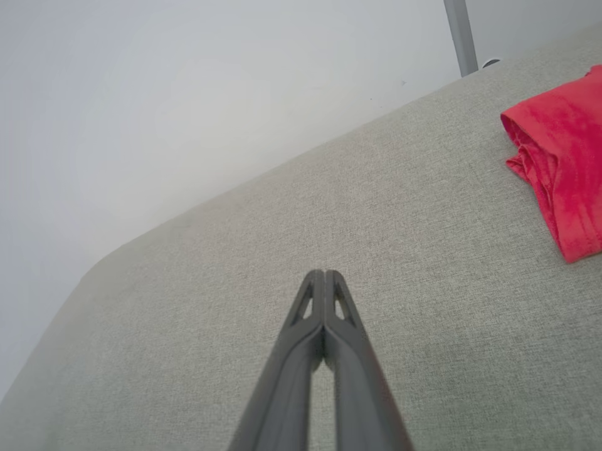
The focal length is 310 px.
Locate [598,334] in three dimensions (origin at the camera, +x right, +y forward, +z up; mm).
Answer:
(152, 145, -56)

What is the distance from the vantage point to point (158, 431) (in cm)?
26.9

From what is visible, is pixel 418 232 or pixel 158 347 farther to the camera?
pixel 158 347

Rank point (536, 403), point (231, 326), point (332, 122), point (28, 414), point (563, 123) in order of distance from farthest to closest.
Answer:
point (332, 122) > point (28, 414) > point (231, 326) > point (563, 123) > point (536, 403)

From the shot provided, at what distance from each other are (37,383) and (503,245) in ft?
2.031

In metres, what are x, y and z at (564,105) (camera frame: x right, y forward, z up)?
(0.187, 0.203, 0.086)

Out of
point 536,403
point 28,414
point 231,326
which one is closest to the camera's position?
point 536,403

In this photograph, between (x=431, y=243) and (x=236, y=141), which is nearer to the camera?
(x=431, y=243)

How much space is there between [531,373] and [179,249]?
43.1 cm

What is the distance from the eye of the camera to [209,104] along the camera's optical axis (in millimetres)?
608

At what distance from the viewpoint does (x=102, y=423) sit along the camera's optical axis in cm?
31.6

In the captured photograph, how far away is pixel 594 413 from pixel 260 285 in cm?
24.9

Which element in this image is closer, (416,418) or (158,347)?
(416,418)

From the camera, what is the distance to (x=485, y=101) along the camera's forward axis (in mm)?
316

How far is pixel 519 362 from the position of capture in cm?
15.8

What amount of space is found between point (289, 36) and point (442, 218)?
0.468 metres

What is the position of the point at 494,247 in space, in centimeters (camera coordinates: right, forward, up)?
(13.2, 20.4, -1.5)

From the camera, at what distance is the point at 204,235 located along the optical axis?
1.475ft

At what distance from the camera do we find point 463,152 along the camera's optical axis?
0.906 feet

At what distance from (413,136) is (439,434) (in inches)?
11.01

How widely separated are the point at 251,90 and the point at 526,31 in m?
0.526

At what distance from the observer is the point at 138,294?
44.0 cm

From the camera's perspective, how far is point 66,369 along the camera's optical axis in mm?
424
